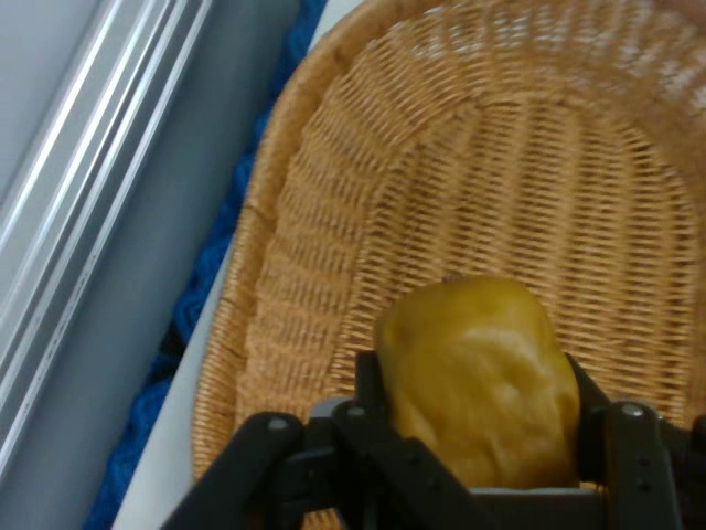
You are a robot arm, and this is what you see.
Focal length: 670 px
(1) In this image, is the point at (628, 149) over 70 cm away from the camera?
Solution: No
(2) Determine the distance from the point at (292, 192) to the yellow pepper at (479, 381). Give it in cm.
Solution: approx 23.0 cm
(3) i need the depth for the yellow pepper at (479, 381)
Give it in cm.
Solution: I'd say 14.9 cm.
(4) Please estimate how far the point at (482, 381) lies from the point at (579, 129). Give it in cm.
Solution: Estimated: 25.5 cm.
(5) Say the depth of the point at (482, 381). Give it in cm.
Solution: Somewhere near 14.9 cm.
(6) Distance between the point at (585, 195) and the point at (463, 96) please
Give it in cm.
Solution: I get 8.7 cm.
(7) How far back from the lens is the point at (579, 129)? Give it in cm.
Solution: Close to 36.5 cm.
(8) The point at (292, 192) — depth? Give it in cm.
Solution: Somewhere near 36.1 cm.
